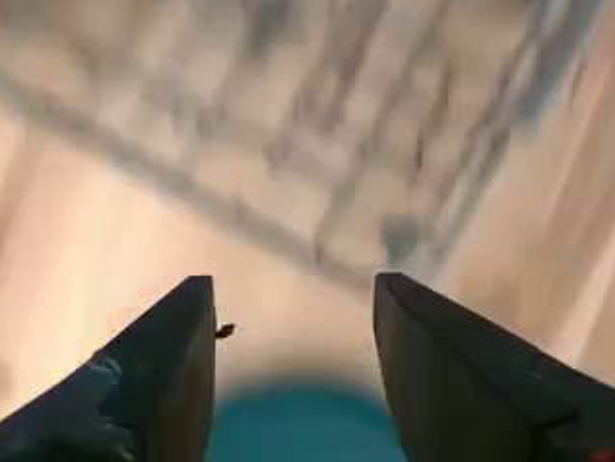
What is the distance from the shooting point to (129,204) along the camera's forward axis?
0.387 metres

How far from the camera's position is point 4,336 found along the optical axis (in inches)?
15.27

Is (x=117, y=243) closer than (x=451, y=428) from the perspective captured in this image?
No

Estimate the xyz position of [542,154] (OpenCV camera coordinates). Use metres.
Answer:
(0.140, -0.047, 0.393)

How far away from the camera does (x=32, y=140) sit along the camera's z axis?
38.4 cm

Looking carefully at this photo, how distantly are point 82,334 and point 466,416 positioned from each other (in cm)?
35.5

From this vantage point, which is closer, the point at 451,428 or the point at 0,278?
the point at 451,428

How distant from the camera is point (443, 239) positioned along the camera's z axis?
1.288ft

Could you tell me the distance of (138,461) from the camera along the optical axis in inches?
2.39

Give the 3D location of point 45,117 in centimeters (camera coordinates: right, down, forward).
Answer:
(-16.8, -7.3, 38.4)

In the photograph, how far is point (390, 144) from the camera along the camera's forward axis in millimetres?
390

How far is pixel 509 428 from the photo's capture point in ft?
0.220

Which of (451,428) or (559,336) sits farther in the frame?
(559,336)

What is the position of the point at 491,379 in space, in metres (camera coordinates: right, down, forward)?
(0.020, 0.016, 0.072)

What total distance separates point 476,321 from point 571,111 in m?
0.343

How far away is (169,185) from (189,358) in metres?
0.321

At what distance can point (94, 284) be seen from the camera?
0.388 m

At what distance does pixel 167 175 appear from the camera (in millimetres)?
388

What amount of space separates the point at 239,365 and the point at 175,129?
153mm

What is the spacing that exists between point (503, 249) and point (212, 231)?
0.579 ft

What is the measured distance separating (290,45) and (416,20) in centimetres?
7.9
